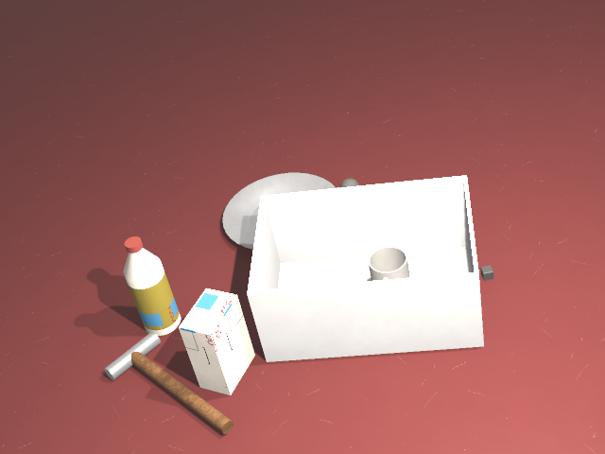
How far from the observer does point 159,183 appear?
2.160 metres

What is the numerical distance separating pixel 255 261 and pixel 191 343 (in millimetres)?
179

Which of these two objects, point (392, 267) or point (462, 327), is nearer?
point (462, 327)

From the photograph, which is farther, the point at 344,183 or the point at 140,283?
the point at 344,183

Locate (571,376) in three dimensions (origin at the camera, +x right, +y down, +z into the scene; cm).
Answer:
(43.7, 24.4, 155.8)

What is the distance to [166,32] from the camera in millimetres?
2709

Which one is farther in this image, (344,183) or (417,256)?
(344,183)

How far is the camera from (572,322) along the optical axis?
5.401ft

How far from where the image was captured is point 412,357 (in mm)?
1646

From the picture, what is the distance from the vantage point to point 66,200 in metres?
2.173

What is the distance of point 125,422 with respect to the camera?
1.645m

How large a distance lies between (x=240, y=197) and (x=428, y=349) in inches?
23.22

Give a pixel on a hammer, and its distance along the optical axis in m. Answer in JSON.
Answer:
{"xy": [166, 381], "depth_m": 1.667}

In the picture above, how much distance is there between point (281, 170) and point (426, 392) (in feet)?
2.343

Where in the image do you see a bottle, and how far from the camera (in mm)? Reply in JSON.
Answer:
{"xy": [150, 288], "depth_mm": 1716}

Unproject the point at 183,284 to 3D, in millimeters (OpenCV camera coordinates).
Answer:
(-234, 113, 1889)

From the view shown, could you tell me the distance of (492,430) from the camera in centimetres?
150.5

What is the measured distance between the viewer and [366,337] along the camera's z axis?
5.377 feet

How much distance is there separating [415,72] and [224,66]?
51.3 centimetres
